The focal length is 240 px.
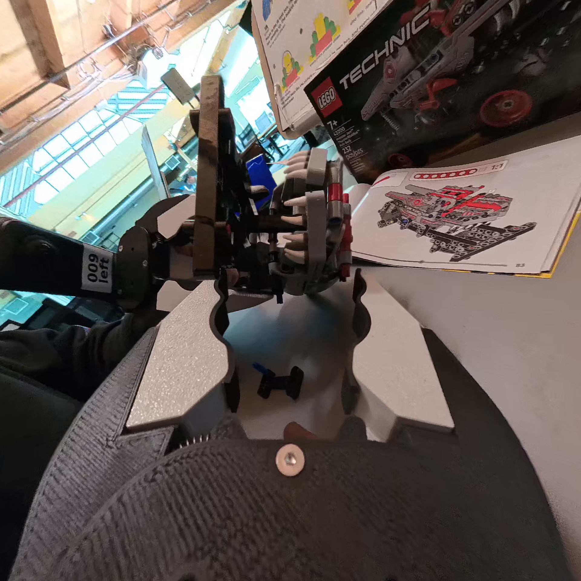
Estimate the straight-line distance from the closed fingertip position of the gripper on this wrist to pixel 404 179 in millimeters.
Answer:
193

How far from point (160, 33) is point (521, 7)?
6.590 meters

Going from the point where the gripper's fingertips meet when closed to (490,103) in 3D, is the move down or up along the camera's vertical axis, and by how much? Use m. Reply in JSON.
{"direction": "up", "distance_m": 0.144}

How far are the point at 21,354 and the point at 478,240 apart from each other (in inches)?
19.80

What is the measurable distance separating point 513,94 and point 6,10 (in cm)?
524.9

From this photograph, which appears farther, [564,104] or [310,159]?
[564,104]

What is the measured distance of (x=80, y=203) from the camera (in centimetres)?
498.8

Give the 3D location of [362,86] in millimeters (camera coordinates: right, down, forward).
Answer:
(73, -206, 246)

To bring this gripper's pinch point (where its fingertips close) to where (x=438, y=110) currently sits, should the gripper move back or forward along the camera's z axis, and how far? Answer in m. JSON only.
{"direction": "forward", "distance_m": 0.077}

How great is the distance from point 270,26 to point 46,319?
4.729 feet

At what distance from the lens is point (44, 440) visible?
233 millimetres

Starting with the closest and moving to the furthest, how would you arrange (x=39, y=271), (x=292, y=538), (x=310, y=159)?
(x=292, y=538) → (x=310, y=159) → (x=39, y=271)

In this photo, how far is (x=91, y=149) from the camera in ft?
16.228

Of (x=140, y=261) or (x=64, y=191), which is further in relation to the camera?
(x=64, y=191)

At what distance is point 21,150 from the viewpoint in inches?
151.16

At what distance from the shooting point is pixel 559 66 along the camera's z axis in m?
0.174

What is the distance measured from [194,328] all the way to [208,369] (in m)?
0.020

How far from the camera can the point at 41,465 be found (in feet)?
0.715

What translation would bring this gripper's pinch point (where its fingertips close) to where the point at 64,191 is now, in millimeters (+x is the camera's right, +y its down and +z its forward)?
(-4499, -1957, 4695)

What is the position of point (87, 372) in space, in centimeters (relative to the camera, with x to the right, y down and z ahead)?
(-28.2, 11.4, 33.9)

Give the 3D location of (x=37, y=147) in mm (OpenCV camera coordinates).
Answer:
(-4098, -2322, 3951)

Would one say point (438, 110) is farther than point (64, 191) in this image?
No

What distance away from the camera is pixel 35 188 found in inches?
183.42

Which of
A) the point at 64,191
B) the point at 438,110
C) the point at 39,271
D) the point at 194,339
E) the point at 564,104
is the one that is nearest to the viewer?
the point at 194,339

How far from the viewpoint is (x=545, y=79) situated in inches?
7.14

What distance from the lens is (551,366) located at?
0.350 feet

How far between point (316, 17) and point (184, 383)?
517 mm
